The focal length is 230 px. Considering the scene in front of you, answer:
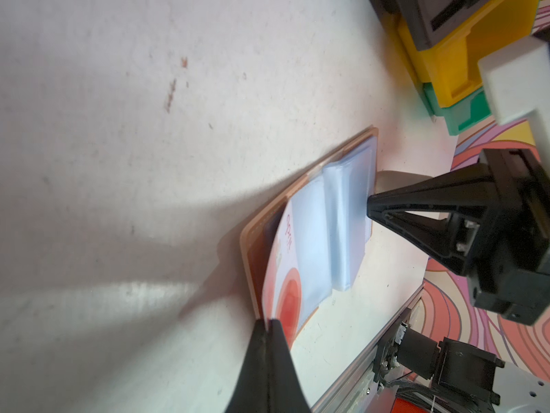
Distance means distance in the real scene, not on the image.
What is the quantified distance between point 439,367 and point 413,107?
1.242ft

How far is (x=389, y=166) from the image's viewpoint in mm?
249

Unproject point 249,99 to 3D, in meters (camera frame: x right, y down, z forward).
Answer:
(-0.011, -0.041, 0.093)

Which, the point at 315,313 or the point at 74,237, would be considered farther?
the point at 315,313

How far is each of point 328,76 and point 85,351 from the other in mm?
156

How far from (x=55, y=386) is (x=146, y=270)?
0.123 feet

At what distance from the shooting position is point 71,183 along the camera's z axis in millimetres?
58

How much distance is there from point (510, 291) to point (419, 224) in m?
0.07

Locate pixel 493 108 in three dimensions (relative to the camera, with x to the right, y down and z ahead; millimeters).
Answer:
(115, -48, 126)

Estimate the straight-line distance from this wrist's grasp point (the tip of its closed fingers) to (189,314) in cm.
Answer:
3.2

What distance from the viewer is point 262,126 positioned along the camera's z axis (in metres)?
0.10

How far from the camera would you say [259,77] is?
0.311 feet

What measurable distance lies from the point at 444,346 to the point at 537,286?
0.36 m

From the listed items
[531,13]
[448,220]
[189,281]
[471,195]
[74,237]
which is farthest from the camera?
[531,13]

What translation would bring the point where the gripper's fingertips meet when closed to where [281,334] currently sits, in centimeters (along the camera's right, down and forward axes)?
(0.7, -0.7, -1.1)

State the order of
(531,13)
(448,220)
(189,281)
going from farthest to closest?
(531,13) → (448,220) → (189,281)

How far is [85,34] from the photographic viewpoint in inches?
2.13

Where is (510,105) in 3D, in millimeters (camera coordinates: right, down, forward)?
(117, -47, 119)

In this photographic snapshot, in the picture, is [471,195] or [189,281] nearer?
[189,281]

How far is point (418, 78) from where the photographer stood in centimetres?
26.1

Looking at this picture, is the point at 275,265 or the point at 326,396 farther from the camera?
the point at 326,396

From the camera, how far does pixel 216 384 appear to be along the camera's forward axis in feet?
0.39

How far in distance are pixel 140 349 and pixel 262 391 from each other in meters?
0.05

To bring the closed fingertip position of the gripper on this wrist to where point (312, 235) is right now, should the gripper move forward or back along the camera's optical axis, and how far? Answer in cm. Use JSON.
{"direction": "forward", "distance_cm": 4.9}

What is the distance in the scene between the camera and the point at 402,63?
0.708 feet

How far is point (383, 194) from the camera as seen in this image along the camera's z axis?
0.645 ft

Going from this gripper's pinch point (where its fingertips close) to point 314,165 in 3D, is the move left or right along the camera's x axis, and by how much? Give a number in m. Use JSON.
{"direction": "right", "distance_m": 0.028}
